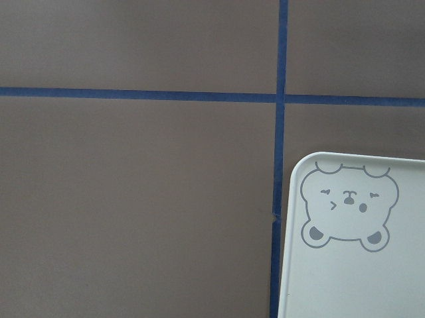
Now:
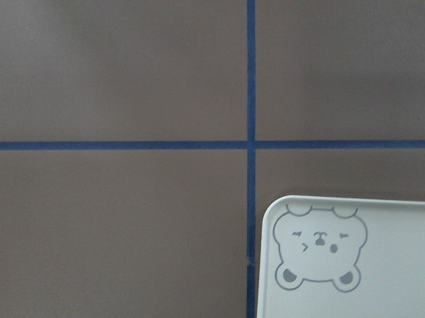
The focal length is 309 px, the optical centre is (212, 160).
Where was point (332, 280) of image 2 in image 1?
[359, 239]
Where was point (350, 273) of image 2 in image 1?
[378, 233]
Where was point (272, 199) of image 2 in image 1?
[301, 155]
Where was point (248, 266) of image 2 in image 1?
[274, 223]
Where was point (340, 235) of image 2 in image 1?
[371, 194]
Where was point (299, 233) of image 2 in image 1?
[328, 191]
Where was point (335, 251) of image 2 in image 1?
[364, 210]
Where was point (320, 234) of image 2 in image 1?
[349, 192]
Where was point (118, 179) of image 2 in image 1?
[142, 131]
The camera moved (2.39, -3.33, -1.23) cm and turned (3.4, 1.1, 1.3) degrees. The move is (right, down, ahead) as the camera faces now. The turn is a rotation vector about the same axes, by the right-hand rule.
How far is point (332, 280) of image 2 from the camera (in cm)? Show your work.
Same point in image 1: (359, 239)
Lens distortion: small
Without the rotation = (359, 239) rotated by (-3.4, -1.1, -1.3) degrees = (356, 255)
Disparity in y = 255 - 280 = -25 px
Pixels from centre = 255 - 160 = 95 px
Depth = (focal length * move down - pixels from centre * move ahead) / disparity = (309 * (-3.33) - 95 * (-1.23)) / (-25) = (-1028.97 - (-116.85)) / (-25) = -912.12 / (-25) = 36.5 cm
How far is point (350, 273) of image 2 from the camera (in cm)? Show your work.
Same point in image 1: (378, 233)
Lens distortion: small
Without the rotation = (378, 233) rotated by (-3.4, -1.1, -1.3) degrees = (375, 248)
Disparity in x = 375 - 350 = 25 px
Pixels from centre = 375 - 212 = 163 px
Depth = (focal length * move right - pixels from centre * move ahead) / disparity = (309 * 2.39 - 163 * (-1.23)) / 25 = (738.51 - (-200.49)) / 25 = 939 / 25 = 37.6 cm
